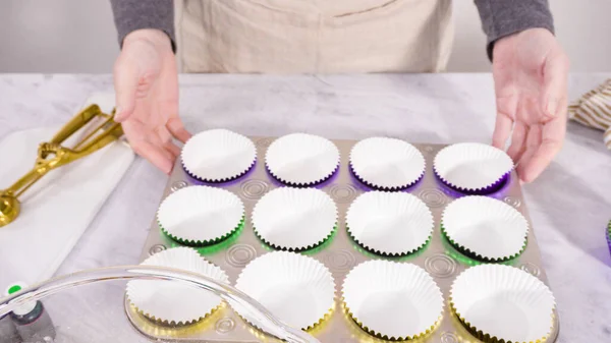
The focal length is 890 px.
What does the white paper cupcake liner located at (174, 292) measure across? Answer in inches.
2.6

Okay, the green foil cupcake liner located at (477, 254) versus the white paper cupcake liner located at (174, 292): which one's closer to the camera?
white paper cupcake liner

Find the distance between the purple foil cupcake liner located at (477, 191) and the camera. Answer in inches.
29.8

